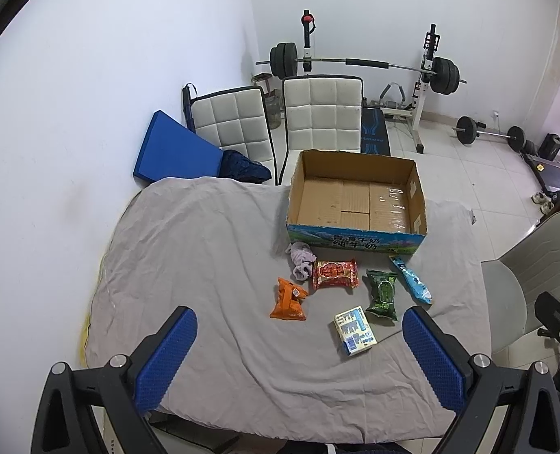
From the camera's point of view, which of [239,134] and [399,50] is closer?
[239,134]

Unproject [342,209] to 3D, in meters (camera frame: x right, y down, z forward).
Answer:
(0.153, -0.045, 0.601)

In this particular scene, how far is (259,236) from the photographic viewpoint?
59.1 cm

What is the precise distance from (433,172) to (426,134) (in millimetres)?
577

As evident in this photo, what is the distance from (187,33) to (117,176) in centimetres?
81.7

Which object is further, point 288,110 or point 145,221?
point 288,110

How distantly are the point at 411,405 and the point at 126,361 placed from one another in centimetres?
49.4

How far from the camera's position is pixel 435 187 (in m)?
1.55

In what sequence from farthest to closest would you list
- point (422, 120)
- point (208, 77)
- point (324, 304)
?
point (422, 120) → point (208, 77) → point (324, 304)

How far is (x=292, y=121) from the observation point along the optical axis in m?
1.09

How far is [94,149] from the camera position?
597 millimetres

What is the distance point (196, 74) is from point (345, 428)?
1.53 meters

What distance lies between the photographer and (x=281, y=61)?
149.2 cm

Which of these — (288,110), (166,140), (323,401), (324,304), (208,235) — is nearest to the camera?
(323,401)

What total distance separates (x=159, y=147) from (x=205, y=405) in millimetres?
853

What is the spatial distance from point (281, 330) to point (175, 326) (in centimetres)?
39.9

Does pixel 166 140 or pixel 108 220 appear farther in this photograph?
pixel 166 140

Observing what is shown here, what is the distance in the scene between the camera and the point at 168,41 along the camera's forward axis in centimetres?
80.3

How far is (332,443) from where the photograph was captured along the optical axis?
31.7 centimetres

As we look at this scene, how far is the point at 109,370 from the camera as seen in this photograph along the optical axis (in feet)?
0.21

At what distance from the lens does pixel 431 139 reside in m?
1.88

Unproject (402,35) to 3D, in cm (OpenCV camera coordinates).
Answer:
(94.3, -157.8, 138.7)

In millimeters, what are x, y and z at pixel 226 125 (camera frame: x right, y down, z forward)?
(-246, -456, 1045)
